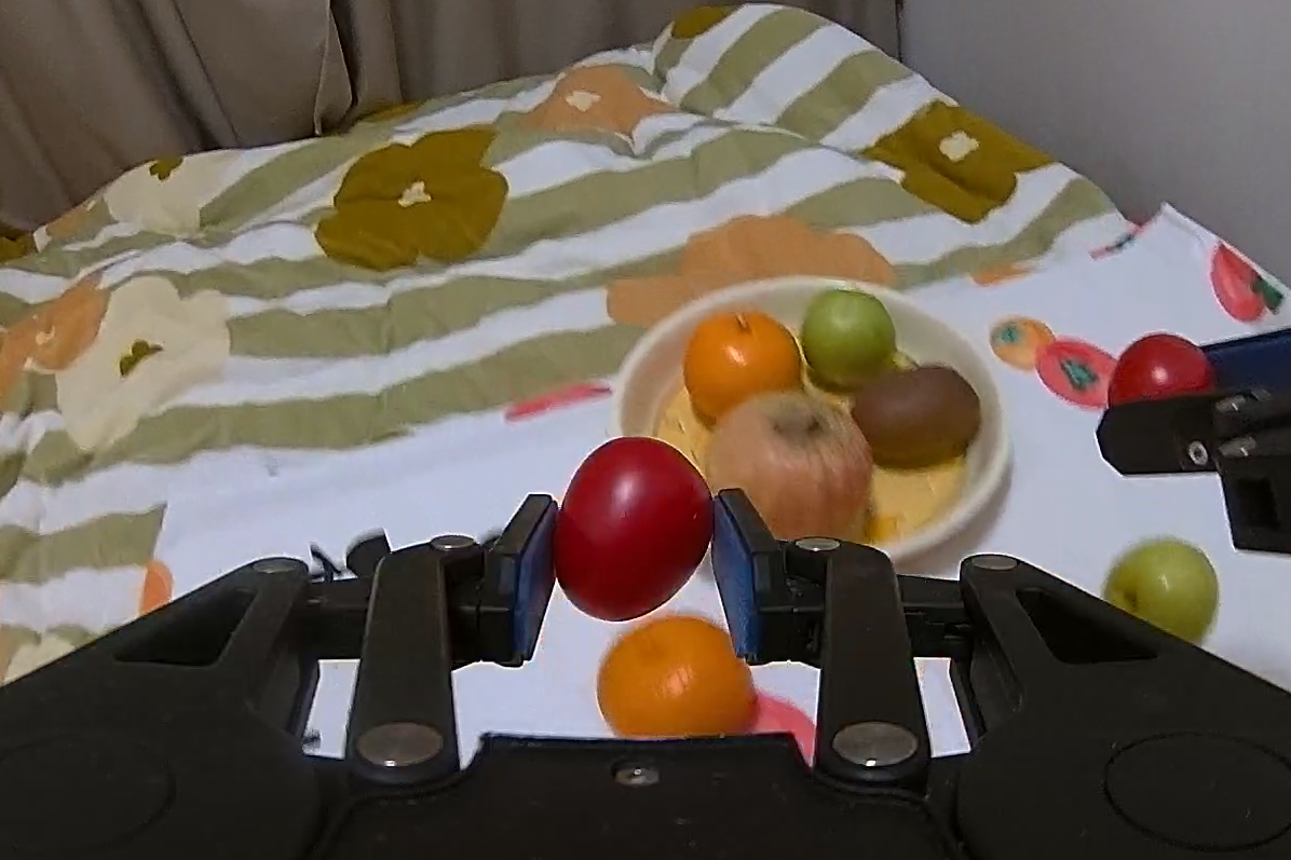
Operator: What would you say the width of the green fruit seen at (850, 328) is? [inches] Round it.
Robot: Best guess: 2 in.
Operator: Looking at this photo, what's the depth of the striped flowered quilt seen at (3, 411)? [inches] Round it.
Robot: Maybe 30 in.
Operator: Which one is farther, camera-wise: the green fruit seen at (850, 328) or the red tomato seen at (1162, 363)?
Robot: The green fruit, I'd say.
